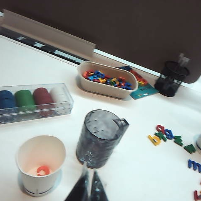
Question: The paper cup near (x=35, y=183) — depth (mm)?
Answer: ~283mm

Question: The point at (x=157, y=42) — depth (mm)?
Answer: ~687mm

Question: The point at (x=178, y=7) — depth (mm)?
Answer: ~606mm

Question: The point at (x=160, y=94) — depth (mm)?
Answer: ~675mm

